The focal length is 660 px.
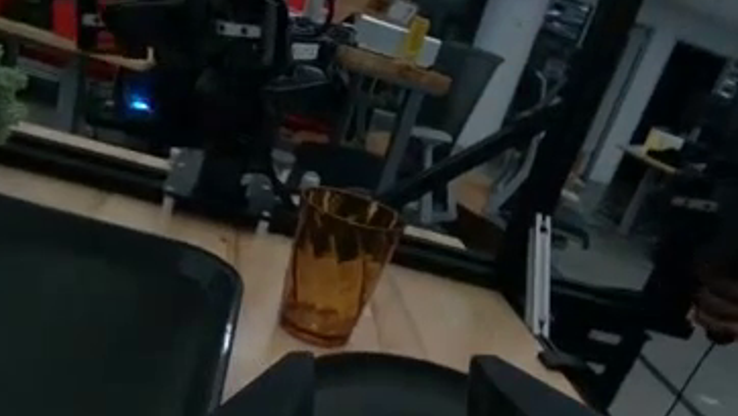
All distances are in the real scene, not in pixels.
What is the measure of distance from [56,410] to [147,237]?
0.245m

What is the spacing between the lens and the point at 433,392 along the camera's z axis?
18.98 inches

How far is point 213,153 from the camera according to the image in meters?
0.743

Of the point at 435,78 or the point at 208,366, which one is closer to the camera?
the point at 208,366

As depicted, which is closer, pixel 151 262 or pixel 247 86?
pixel 151 262

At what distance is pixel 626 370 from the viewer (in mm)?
874

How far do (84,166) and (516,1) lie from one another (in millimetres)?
5246

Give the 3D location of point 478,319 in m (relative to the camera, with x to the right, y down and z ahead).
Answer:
(0.117, 0.121, 0.714)

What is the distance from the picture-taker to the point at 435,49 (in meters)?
2.774

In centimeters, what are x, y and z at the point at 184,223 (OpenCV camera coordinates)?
(-19.9, 1.7, 70.5)

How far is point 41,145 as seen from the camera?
753mm

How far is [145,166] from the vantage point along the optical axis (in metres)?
0.809

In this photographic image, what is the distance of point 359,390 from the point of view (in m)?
0.458

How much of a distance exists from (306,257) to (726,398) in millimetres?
3426

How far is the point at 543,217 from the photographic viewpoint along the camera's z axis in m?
0.810

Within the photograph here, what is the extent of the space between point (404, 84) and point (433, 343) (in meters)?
2.111

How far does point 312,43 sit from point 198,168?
0.214m

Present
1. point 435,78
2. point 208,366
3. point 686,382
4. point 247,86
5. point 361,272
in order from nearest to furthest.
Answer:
point 208,366, point 361,272, point 247,86, point 435,78, point 686,382

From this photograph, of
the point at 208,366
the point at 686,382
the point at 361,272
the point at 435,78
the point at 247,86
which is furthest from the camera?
the point at 686,382

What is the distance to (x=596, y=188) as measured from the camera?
4.969 metres

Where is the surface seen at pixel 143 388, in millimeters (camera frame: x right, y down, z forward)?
(-142, 113, 399)

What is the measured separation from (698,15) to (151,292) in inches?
225.39

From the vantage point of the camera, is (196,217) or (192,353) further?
(196,217)
